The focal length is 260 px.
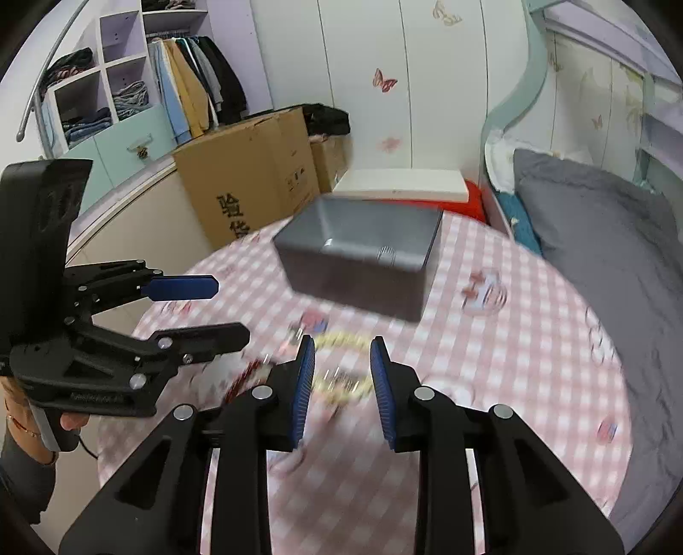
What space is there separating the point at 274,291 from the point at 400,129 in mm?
1233

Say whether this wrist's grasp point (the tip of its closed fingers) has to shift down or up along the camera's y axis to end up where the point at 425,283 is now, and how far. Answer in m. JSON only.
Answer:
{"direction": "up", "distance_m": 0.033}

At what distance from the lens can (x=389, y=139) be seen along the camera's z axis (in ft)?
4.003

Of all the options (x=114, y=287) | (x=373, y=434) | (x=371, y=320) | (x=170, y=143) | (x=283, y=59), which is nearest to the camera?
(x=114, y=287)

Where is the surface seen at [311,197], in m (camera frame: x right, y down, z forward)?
(-0.117, -0.331, 1.031)

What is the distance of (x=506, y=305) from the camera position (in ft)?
0.716

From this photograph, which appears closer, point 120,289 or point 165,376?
point 165,376

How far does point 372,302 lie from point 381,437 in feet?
0.373

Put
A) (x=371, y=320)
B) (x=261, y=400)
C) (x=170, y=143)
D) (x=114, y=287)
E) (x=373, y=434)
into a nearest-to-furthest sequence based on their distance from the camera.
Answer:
(x=261, y=400)
(x=114, y=287)
(x=373, y=434)
(x=371, y=320)
(x=170, y=143)

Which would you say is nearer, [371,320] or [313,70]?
[371,320]

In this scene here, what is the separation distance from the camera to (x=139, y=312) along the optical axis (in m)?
0.764

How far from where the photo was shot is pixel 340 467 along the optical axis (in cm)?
14.5

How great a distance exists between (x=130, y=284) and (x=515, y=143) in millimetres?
1444

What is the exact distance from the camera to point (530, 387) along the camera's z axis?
156mm

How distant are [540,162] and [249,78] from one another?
4.785 ft

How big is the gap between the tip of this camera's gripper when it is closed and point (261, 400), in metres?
0.062

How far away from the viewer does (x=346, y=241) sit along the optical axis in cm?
31.9

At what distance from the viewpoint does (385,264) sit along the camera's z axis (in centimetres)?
19.1

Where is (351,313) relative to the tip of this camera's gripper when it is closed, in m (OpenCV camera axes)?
(0.009, -0.005, 0.117)

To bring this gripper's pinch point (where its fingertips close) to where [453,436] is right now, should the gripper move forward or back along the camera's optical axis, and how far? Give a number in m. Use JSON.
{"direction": "back", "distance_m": 0.073}

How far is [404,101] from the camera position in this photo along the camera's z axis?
1058 mm

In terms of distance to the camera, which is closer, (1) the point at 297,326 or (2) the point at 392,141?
(1) the point at 297,326

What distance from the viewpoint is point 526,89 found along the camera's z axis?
76.4cm

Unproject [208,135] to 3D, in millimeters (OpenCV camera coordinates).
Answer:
(-482, -524, 779)

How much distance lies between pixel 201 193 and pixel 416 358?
981 mm

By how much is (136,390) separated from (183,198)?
1.066 m

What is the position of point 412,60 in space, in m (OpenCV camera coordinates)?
(0.339, -1.024, 0.891)
